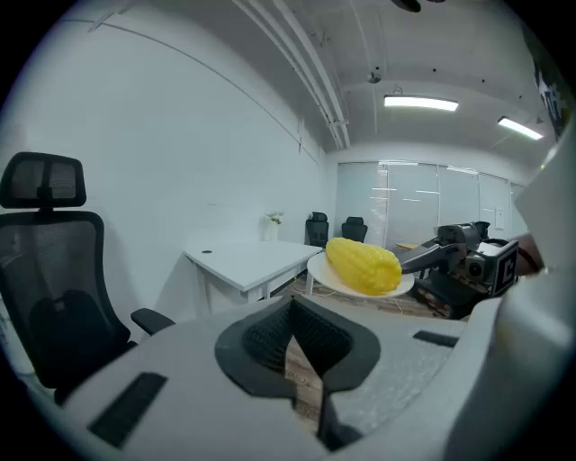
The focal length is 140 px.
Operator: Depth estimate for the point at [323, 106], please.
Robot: 1.651 meters.
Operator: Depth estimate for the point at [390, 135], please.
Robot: 2.341 meters.
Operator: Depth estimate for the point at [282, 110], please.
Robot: 1.463 meters.
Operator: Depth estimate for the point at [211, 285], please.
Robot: 0.960 meters.
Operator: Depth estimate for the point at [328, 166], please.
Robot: 3.079 meters.
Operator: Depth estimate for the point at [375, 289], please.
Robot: 0.117 meters.
